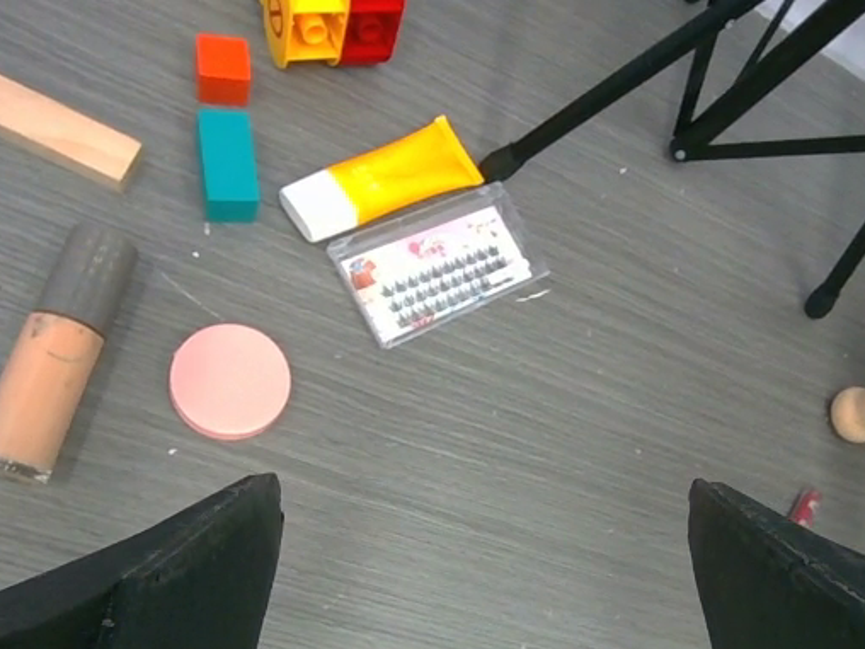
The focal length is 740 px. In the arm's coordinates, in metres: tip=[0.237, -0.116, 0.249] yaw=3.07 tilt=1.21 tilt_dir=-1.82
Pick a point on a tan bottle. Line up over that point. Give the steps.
Tan bottle: at (41, 384)
Where the gripper would land: (284, 581)
Offset right in the picture ≈ -0.111 m
Offset up in the picture ≈ 0.075 m
Picture right, in the arm's axes = (cos(yaw), sin(yaw)) = (cos(3.07), sin(3.07)) = (-0.997, 0.072)
Picture up, in the arm's axes = (-sin(yaw), cos(yaw)) = (-0.072, -0.997)
Move = offset right * picture right + offset up * picture up = -0.111 * (-0.997, 0.072) + 0.075 * (-0.072, -0.997) = (0.105, -0.083) m
Target = tip + move = (0.237, -0.116) + (0.105, -0.083) = (0.342, -0.199) m
Distance to move = sqrt(0.105^2 + (-0.083)^2) = 0.134 m
Already lined up (within 0.02 m)? 0.134 >= 0.02, so no
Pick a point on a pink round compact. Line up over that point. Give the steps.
Pink round compact: at (227, 370)
Where the gripper would land: (284, 581)
Offset right in the picture ≈ -0.037 m
Offset up in the picture ≈ 0.096 m
Picture right, in the arm's axes = (cos(yaw), sin(yaw)) = (cos(3.07), sin(3.07)) = (-0.997, 0.072)
Picture up, in the arm's axes = (-sin(yaw), cos(yaw)) = (-0.072, -0.997)
Move = offset right * picture right + offset up * picture up = -0.037 * (-0.997, 0.072) + 0.096 * (-0.072, -0.997) = (0.030, -0.098) m
Target = tip + move = (0.237, -0.116) + (0.030, -0.098) = (0.267, -0.214) m
Distance to move = sqrt(0.030^2 + (-0.098)^2) = 0.102 m
Already lined up (within 0.02 m)? 0.102 >= 0.02, so no
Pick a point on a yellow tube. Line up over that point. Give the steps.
Yellow tube: at (418, 169)
Where the gripper would land: (284, 581)
Offset right in the picture ≈ 0.052 m
Offset up in the picture ≈ 0.227 m
Picture right, in the arm's axes = (cos(yaw), sin(yaw)) = (cos(3.07), sin(3.07)) = (-0.997, 0.072)
Picture up, in the arm's axes = (-sin(yaw), cos(yaw)) = (-0.072, -0.997)
Move = offset right * picture right + offset up * picture up = 0.052 * (-0.997, 0.072) + 0.227 * (-0.072, -0.997) = (-0.068, -0.223) m
Target = tip + move = (0.237, -0.116) + (-0.068, -0.223) = (0.169, -0.339) m
Distance to move = sqrt((-0.068)^2 + (-0.223)^2) = 0.233 m
Already lined up (within 0.02 m)? 0.233 >= 0.02, so no
